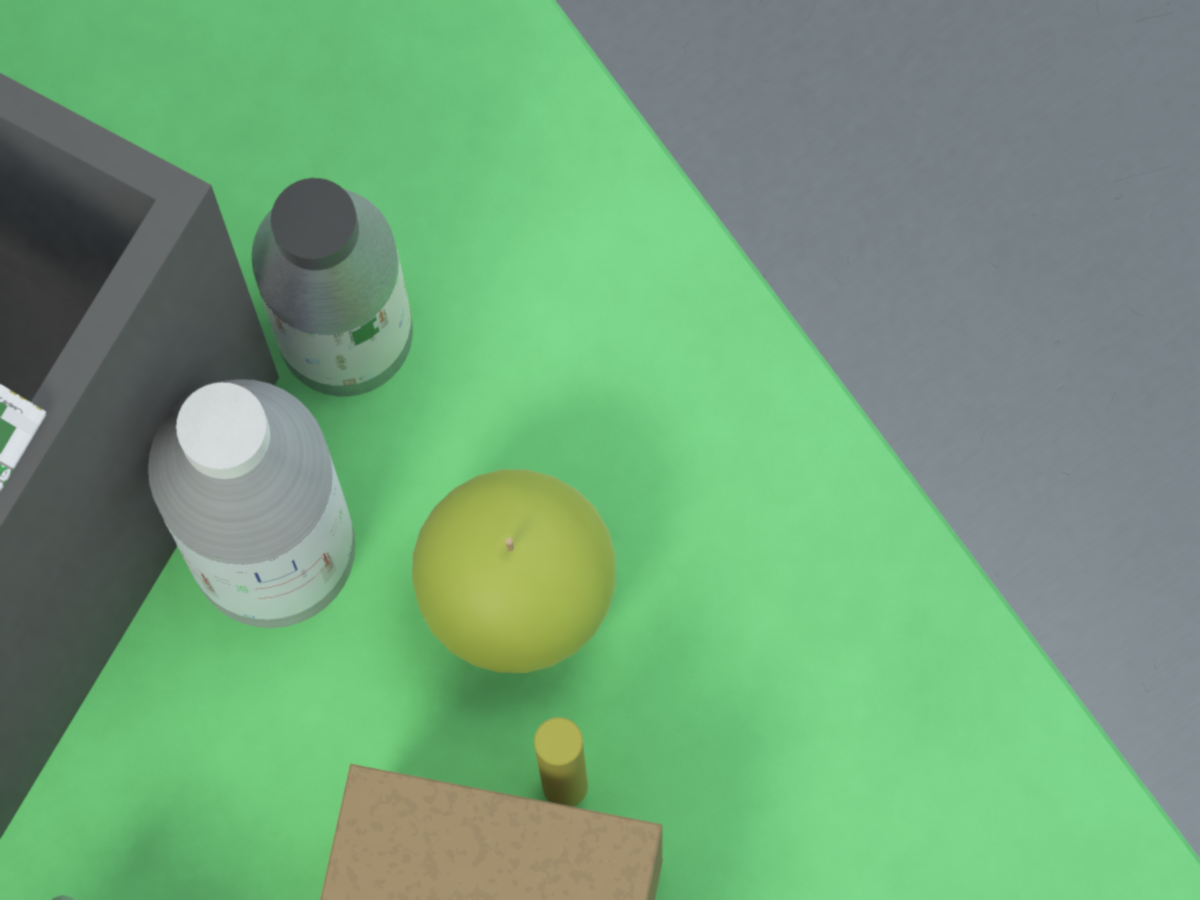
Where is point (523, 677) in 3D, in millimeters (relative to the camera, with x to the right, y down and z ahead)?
(-29, 85, 1399)

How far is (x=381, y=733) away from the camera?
4.574ft

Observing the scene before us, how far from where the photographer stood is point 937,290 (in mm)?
2278

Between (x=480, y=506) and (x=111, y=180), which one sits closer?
(x=111, y=180)

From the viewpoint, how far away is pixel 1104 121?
230.5 centimetres

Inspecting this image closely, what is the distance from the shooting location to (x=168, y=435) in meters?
1.291

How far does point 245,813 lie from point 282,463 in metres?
0.171

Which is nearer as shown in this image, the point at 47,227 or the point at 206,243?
the point at 206,243

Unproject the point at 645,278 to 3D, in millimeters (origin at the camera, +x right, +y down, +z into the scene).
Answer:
(18, -66, 1440)

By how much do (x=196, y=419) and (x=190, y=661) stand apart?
17.5 cm

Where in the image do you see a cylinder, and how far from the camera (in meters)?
(561,761), 1.302 meters

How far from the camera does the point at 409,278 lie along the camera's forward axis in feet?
4.729

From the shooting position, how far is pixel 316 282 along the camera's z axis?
1.324 metres

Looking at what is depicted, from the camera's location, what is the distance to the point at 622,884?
1296 millimetres

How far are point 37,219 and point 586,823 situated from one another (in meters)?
0.291

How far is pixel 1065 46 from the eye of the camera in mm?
2319

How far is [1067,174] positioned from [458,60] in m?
0.899

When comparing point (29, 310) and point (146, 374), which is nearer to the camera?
point (146, 374)
